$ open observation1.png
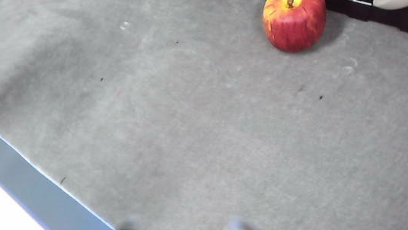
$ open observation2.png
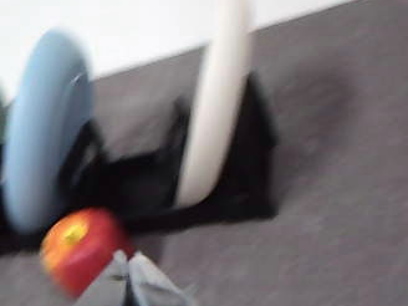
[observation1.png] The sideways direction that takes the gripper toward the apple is right.
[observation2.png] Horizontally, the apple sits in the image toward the left.
